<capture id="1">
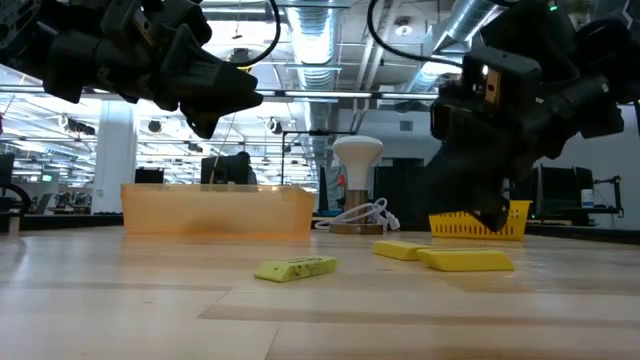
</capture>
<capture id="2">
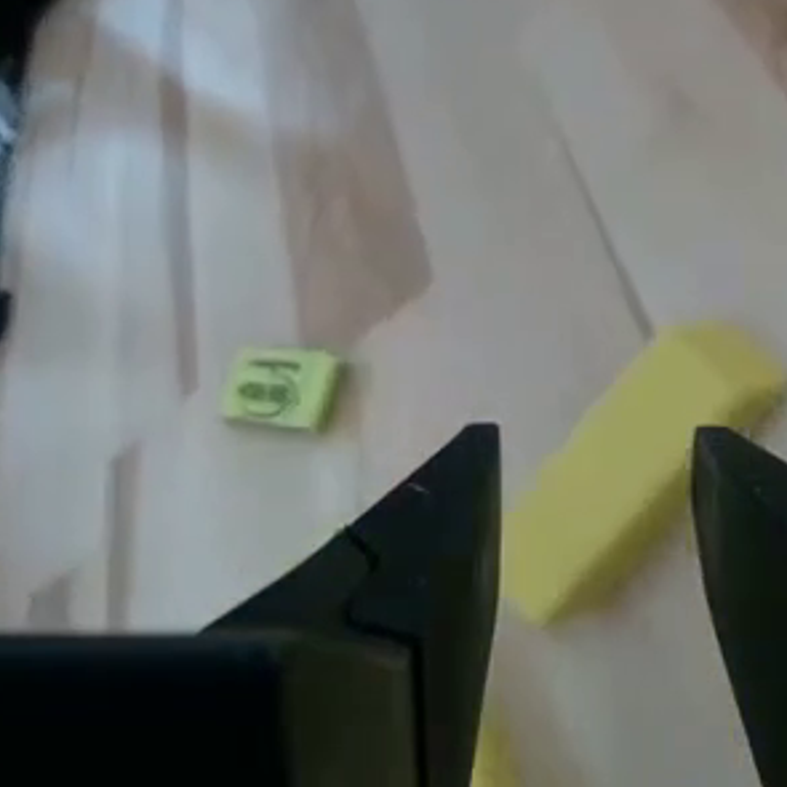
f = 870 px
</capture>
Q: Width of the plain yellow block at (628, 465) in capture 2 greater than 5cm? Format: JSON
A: {"result": false}
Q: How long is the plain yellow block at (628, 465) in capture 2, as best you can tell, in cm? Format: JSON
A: {"result_cm": 6.2}
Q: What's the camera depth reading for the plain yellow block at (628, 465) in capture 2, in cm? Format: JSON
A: {"result_cm": 14.3}
